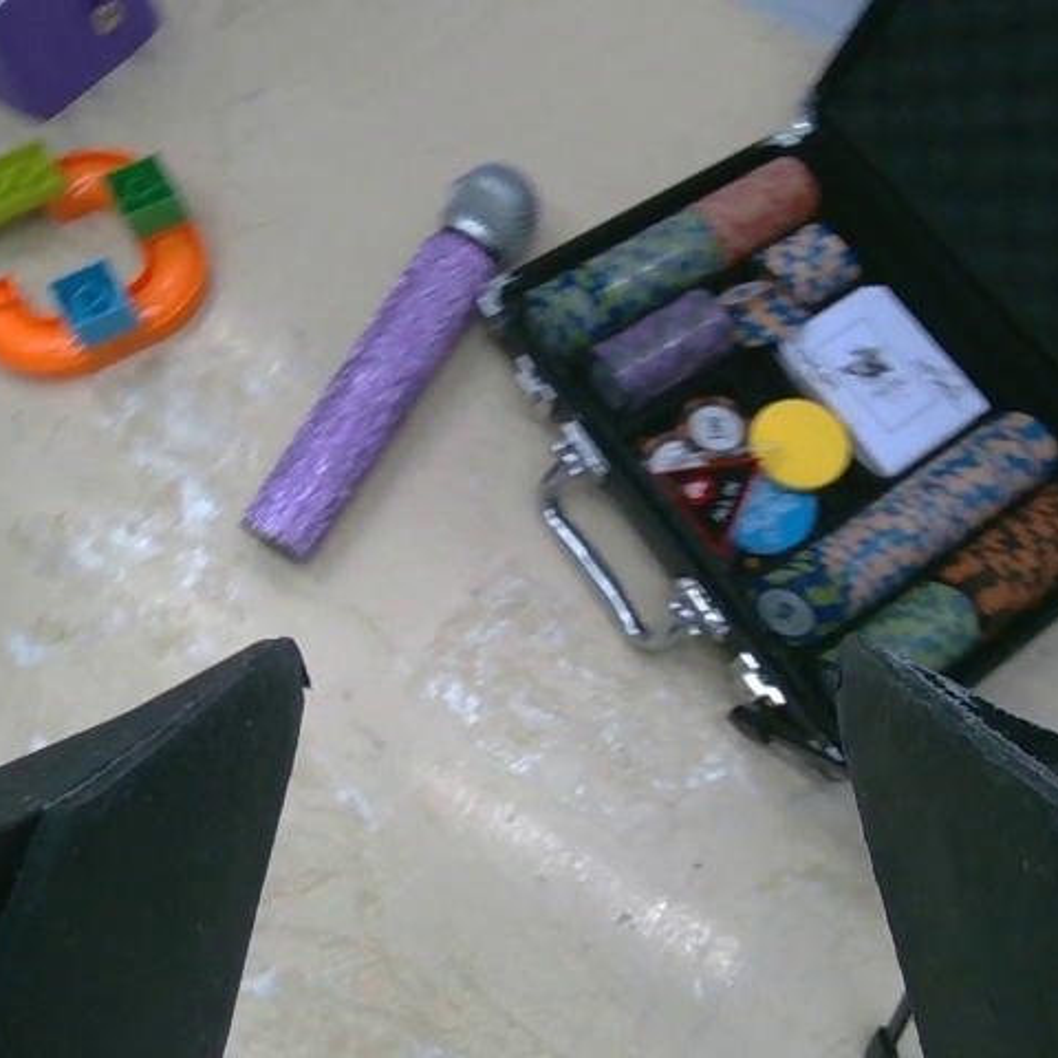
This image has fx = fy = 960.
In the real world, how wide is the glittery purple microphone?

About 0.039 m across.

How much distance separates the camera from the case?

I'd say 0.456 m.

